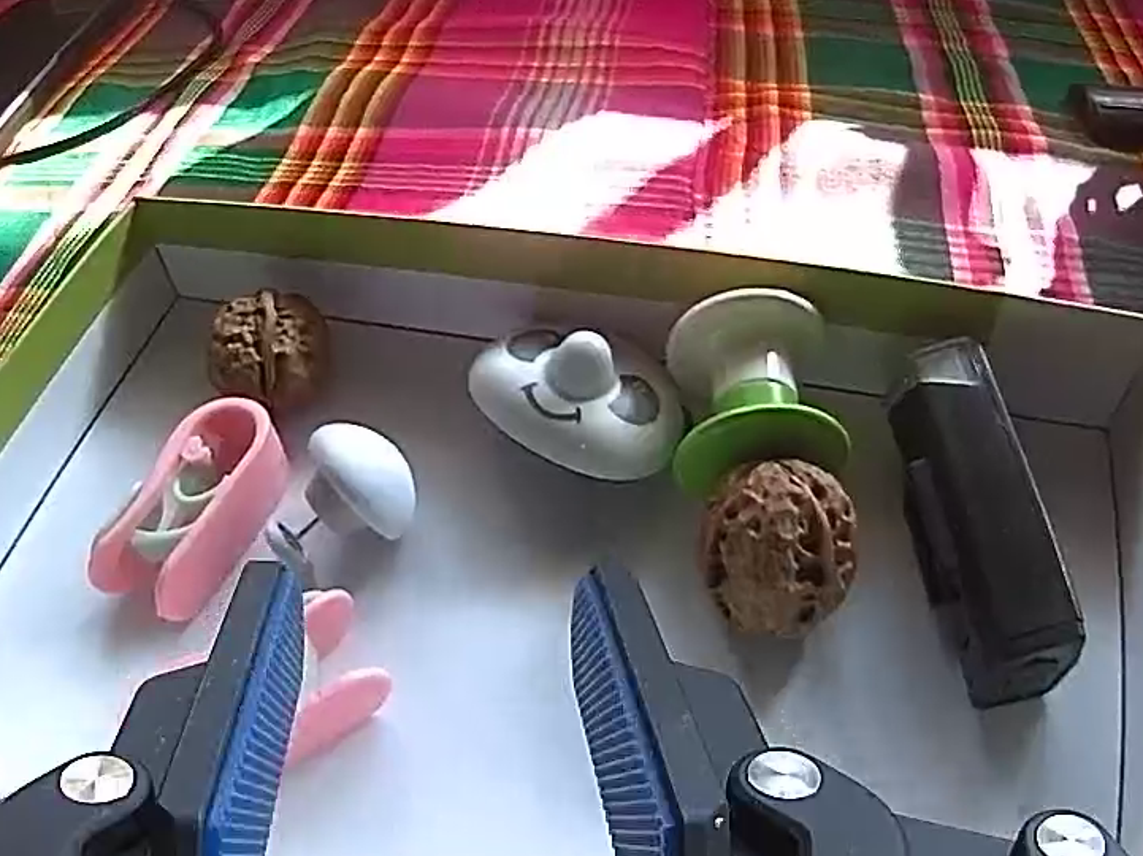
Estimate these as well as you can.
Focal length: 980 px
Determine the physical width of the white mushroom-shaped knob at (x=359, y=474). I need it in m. about 0.019 m
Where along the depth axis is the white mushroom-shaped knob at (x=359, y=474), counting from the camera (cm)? about 18.3 cm
